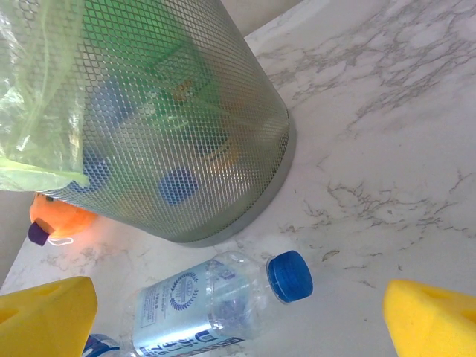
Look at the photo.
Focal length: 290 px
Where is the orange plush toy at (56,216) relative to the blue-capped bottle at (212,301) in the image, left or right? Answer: left
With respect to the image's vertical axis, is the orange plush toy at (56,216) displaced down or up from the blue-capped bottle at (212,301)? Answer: up
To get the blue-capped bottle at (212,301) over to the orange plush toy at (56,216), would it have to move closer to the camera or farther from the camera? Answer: farther
